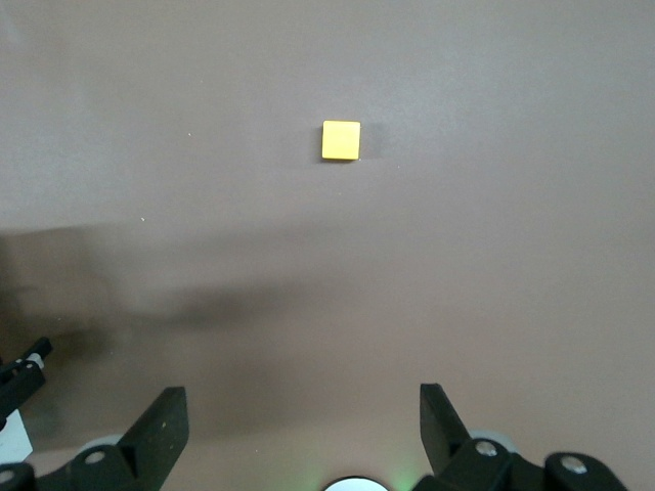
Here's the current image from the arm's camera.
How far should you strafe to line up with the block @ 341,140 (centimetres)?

3.0 cm to the right.

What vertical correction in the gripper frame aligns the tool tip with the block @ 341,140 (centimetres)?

16.1 cm up.

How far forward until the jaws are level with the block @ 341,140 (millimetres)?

400 mm.

